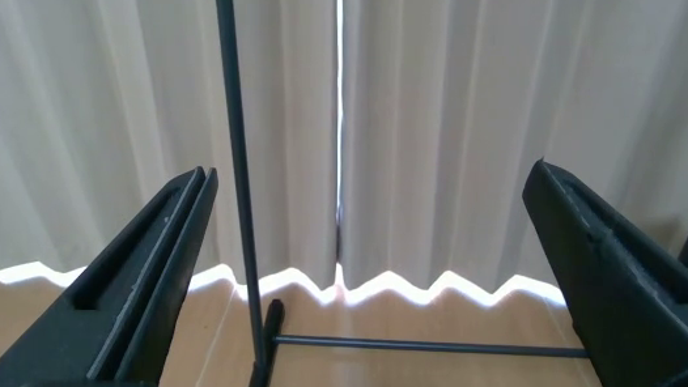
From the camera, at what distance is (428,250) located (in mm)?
1029

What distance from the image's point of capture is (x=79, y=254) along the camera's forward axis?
1.130 meters

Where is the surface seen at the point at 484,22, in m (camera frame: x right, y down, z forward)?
(0.263, -0.323, 0.811)

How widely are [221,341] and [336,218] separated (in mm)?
386

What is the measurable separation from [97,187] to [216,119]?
1.218ft

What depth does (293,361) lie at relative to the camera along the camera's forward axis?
93.0 centimetres

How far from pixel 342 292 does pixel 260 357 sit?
0.299 m

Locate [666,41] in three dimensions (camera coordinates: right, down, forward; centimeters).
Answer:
(58.1, -27.5, 77.9)

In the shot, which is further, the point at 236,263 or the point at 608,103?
the point at 236,263

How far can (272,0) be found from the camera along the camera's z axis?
82.3 cm

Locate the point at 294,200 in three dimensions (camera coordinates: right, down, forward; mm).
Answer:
(-121, 16, 1032)

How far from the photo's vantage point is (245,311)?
1047 millimetres

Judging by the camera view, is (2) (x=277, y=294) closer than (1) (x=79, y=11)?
No

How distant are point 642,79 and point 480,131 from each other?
1.001 feet

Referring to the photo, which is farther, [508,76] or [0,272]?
[0,272]

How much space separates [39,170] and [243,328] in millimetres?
623

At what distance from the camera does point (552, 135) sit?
0.893 metres

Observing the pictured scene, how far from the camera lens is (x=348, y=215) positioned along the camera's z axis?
100.1 cm

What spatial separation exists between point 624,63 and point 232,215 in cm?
87.4

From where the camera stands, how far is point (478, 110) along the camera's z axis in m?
0.887

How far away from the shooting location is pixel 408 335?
0.998 meters
